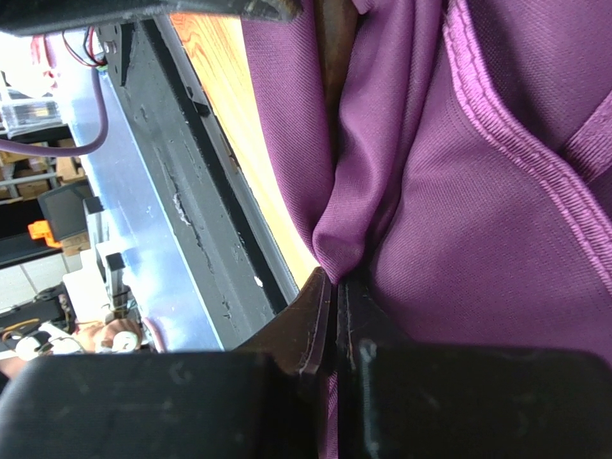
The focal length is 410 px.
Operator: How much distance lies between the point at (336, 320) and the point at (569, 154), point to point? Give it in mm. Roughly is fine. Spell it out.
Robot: sixty-three millimetres
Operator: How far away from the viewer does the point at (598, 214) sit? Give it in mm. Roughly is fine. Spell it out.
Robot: seventy-six millimetres
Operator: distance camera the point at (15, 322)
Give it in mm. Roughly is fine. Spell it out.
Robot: nine hundred fifty-four millimetres
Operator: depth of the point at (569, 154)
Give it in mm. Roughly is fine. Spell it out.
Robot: eighty millimetres
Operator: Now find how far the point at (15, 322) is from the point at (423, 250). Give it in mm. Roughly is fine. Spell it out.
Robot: one thousand one hundred millimetres
